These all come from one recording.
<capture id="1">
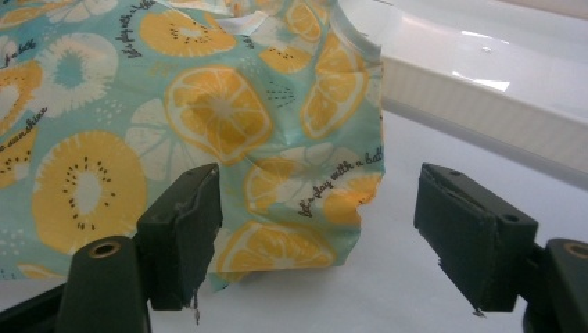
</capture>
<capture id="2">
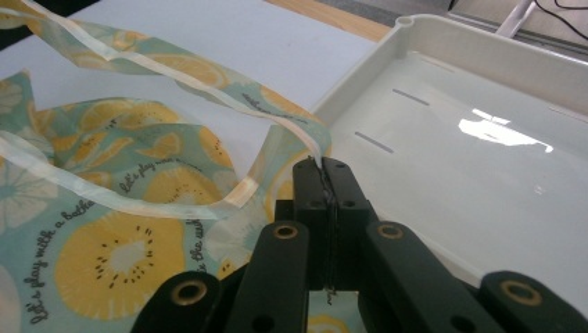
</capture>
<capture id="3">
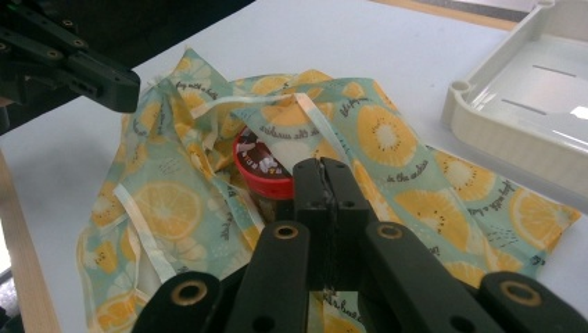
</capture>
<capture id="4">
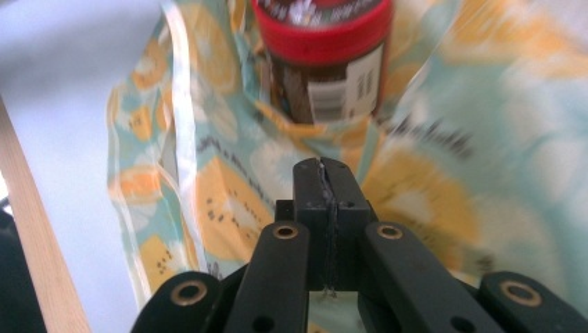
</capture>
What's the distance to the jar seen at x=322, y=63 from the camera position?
It's about 13.1 cm away.
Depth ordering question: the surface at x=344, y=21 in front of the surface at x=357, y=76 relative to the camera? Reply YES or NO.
YES.
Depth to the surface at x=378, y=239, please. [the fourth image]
The camera is 6.7 cm from the surface at x=378, y=239.
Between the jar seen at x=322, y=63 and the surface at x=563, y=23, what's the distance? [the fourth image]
Best guess: 16.5 cm.
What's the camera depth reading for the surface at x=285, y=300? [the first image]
16.2 cm from the camera.
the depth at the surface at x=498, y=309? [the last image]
5.2 cm, roughly.
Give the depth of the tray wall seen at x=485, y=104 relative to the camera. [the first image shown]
That's 19.5 cm.
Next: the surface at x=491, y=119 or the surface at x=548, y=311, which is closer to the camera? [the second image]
The surface at x=548, y=311 sits closer.
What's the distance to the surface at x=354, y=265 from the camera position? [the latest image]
7.5 cm.
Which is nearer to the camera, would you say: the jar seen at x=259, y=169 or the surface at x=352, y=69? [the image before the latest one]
Closer: the jar seen at x=259, y=169
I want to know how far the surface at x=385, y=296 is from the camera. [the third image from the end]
The surface at x=385, y=296 sits about 6.4 cm away.
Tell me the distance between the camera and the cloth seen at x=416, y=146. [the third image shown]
About 20.0 cm.
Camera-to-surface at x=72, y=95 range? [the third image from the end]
Its depth is about 30.9 cm.
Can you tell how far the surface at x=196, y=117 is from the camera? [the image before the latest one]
Approximately 24.3 cm.
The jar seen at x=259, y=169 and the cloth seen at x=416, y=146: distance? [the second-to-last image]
Roughly 10.5 cm in a straight line.
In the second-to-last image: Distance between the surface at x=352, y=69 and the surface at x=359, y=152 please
Roughly 18.9 cm.
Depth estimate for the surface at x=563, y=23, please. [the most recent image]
18.2 cm from the camera.
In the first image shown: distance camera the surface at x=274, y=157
The camera is 13.7 cm from the surface at x=274, y=157.
